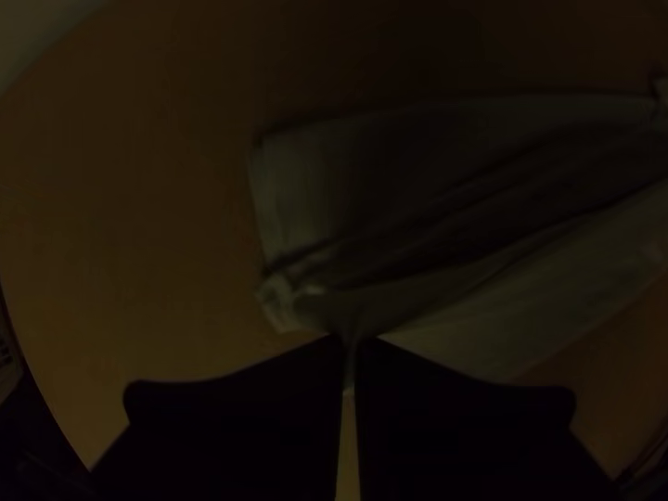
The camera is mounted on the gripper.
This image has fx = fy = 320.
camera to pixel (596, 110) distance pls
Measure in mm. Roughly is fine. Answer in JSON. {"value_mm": 183}
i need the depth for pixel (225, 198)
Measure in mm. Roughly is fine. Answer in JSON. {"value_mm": 186}
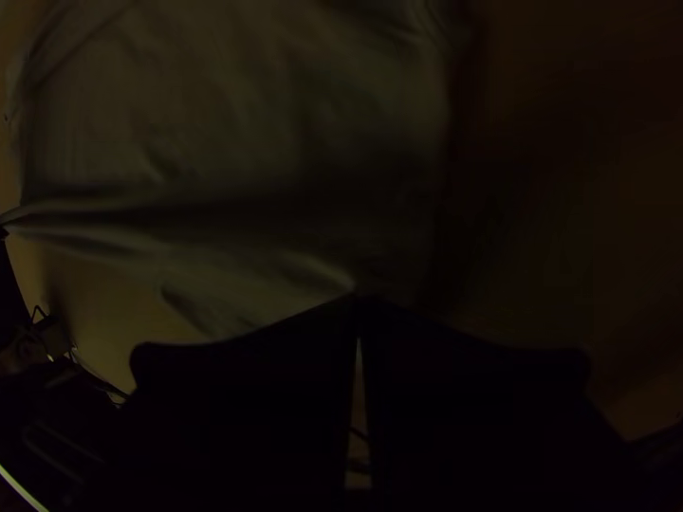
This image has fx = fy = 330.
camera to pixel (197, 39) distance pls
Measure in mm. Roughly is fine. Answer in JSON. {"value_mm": 167}
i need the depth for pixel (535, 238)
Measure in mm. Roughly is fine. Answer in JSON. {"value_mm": 161}
